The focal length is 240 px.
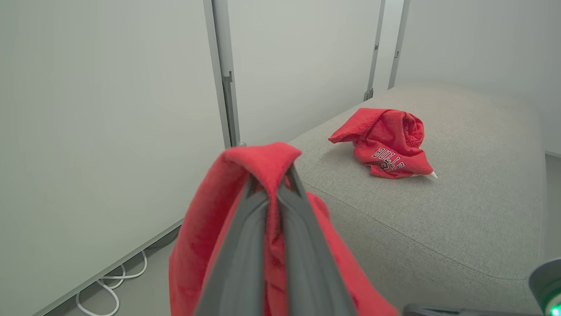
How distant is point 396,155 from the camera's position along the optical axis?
0.441m

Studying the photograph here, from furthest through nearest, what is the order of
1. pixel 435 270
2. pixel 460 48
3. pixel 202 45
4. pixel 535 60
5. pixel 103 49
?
pixel 460 48 > pixel 535 60 > pixel 202 45 > pixel 103 49 > pixel 435 270

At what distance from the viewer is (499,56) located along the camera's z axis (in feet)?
3.278

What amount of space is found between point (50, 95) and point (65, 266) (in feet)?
1.340

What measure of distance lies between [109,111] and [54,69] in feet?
0.403

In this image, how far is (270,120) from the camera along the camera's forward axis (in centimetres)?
93.8

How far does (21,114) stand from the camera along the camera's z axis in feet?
1.319

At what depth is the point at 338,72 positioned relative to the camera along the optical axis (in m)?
1.181

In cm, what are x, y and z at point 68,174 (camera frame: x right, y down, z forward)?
(-46.0, 3.7, 49.2)

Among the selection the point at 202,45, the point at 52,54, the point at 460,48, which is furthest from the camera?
the point at 460,48

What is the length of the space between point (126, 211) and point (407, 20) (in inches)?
60.72

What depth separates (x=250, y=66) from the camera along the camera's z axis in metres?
0.764

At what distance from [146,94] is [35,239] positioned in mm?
395

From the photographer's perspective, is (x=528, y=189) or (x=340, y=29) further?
(x=340, y=29)

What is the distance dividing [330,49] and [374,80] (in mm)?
589

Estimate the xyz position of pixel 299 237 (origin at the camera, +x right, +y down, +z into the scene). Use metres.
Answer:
(0.005, 0.021, 0.064)

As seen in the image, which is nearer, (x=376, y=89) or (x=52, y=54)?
(x=52, y=54)

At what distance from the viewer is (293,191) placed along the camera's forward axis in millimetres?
83

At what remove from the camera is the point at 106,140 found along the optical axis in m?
0.527

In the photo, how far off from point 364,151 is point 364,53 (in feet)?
3.485

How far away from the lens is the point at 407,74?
133.9cm

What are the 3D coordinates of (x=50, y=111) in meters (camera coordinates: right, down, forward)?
(-0.449, -0.090, 0.433)

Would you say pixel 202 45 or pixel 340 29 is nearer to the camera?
pixel 202 45
